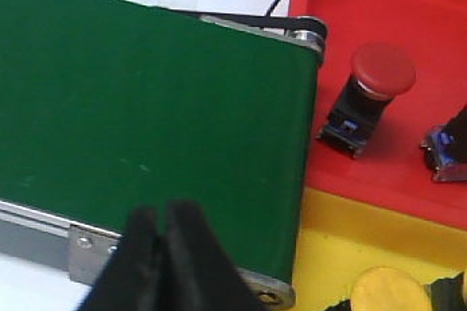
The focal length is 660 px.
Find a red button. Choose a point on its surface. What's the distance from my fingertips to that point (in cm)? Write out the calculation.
Where the fingertips would meet: at (174, 258), depth ≈ 11.7 cm
Red button: at (381, 65), depth ≈ 38.9 cm
Forward = object depth - fingertip depth = 38.9 - 11.7 = 27.2 cm
Right of the fingertips ≈ 12.8 cm
Down from the fingertips ≈ -3.8 cm
Straight-line distance = sqrt(forward^2 + right^2 + down^2) = sqrt(27.2^2 + 12.8^2 + (-3.8)^2) = 30.3 cm
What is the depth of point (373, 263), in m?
0.397
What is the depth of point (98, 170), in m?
0.339
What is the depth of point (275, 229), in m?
0.330
